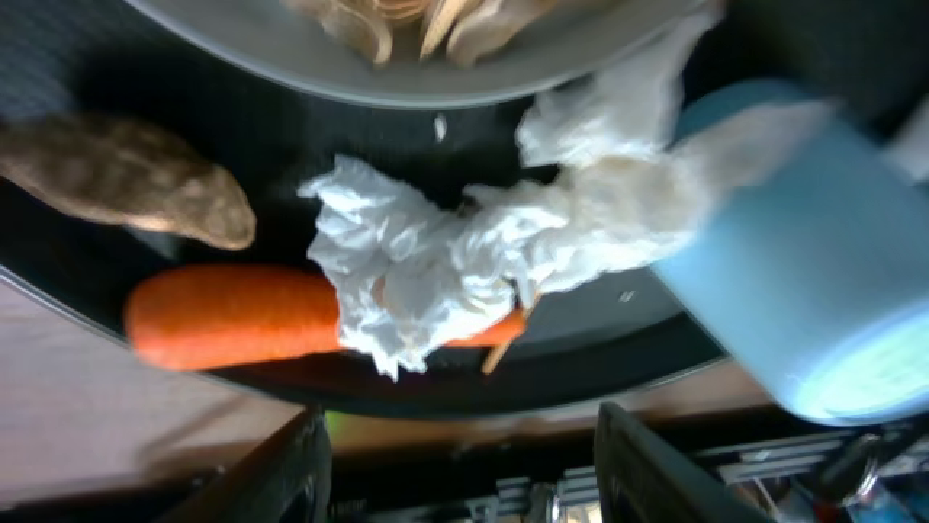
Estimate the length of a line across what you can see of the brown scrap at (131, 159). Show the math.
True size ~ 2.8 cm
Endpoints: (118, 224), (140, 119)
Size in pixels = sqrt((140 - 118)**2 + (224 - 119)**2) = 107 px
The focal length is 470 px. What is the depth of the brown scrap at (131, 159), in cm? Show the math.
Distance from the camera = focal length * true size / size in pixels = 470 * 2.8 / 107 = 12.3 cm
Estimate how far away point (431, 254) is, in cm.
15.5
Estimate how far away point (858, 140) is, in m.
0.14
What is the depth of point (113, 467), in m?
0.24
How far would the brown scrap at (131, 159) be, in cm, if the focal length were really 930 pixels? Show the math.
Distance from the camera = focal length * true size / size in pixels = 930 * 2.8 / 107 = 24.3 cm
